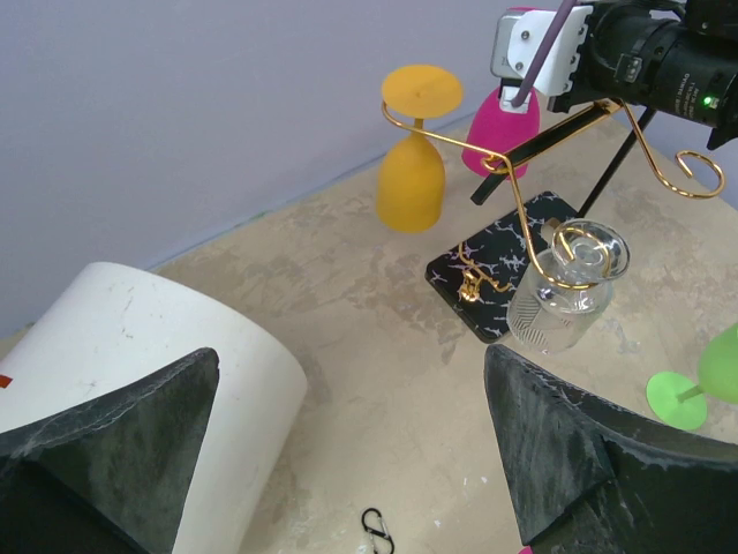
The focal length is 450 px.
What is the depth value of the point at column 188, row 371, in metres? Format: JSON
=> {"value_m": 0.124}
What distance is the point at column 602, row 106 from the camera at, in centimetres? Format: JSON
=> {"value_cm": 41.1}
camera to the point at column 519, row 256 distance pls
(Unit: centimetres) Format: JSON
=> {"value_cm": 64.3}
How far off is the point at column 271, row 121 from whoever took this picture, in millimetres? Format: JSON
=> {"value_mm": 597}
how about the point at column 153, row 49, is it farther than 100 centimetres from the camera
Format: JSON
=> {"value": false}
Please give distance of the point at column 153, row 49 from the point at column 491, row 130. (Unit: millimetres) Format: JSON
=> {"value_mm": 374}
